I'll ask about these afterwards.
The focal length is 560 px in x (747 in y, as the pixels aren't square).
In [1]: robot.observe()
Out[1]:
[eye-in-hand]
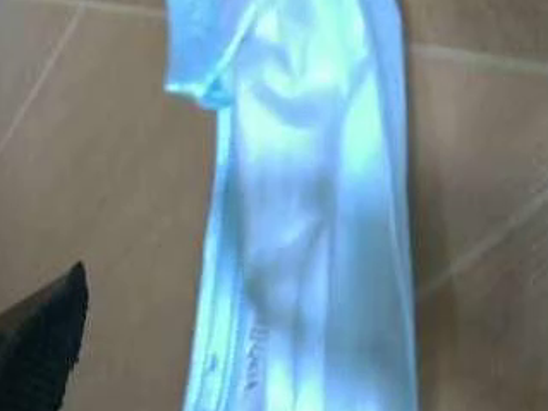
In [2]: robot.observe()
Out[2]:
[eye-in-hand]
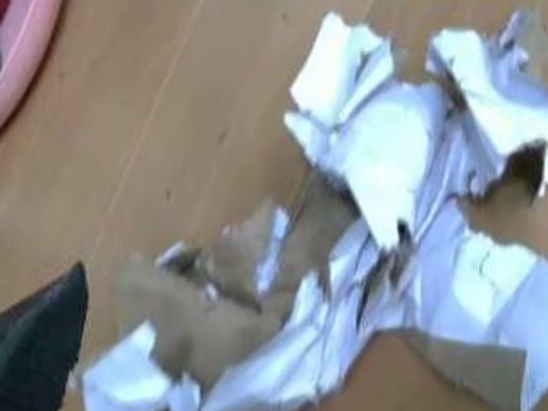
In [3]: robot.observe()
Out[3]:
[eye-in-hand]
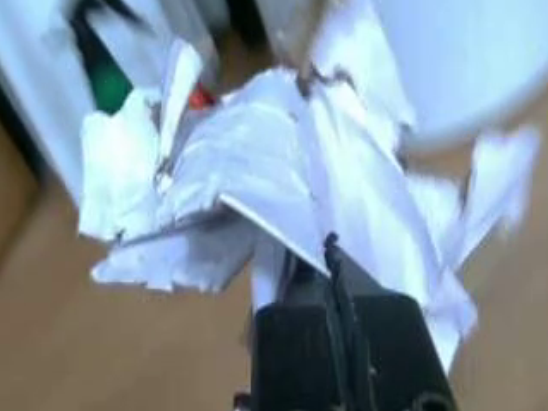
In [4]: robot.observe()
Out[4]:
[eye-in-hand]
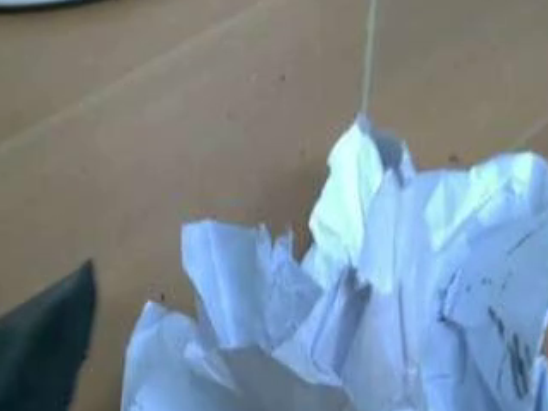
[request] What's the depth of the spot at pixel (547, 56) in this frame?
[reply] I'd estimate 26.1 cm.
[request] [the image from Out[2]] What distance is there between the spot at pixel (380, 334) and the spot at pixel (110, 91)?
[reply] approx 27.1 cm
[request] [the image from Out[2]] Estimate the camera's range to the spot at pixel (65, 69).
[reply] 47.2 cm from the camera.
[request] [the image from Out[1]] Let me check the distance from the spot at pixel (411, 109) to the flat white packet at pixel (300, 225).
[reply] Just about 3.6 cm.
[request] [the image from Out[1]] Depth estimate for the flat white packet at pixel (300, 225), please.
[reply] Roughly 14.8 cm.
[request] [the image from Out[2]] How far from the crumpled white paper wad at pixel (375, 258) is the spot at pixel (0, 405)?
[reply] Around 15.6 cm.
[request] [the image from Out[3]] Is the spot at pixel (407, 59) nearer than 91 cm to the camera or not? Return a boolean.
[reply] True
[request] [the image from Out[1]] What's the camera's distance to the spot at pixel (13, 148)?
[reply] Its depth is about 23.7 cm.
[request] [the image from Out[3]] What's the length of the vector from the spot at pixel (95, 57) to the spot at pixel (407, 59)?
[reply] roughly 30.9 cm
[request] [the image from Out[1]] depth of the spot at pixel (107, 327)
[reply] Around 19.9 cm.
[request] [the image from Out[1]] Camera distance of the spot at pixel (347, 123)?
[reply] It's about 14.2 cm away.
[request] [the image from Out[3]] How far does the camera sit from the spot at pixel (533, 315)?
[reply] I'd say 41.0 cm.
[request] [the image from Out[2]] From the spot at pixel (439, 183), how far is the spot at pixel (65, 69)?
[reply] roughly 34.7 cm
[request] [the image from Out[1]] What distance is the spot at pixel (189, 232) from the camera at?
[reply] Looks like 17.7 cm.
